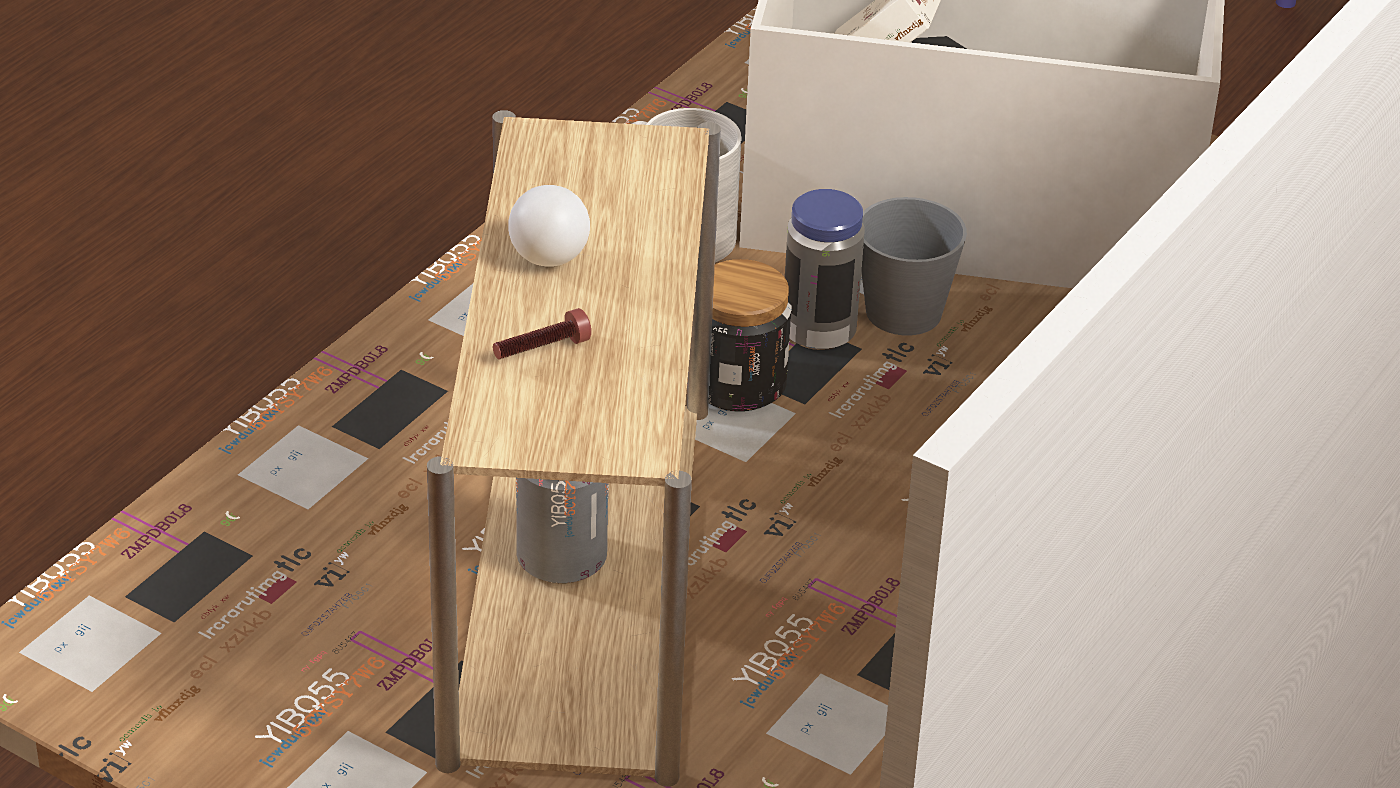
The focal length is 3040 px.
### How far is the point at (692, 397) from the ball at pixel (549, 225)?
Around 0.37 m.

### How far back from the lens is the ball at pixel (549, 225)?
The depth is 2.09 m.

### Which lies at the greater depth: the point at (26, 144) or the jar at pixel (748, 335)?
I'd go with the point at (26, 144).

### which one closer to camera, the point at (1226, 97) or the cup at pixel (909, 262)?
the cup at pixel (909, 262)

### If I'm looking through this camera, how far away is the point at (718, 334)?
I'd estimate 2.39 m.

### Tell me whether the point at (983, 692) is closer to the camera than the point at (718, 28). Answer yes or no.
Yes.

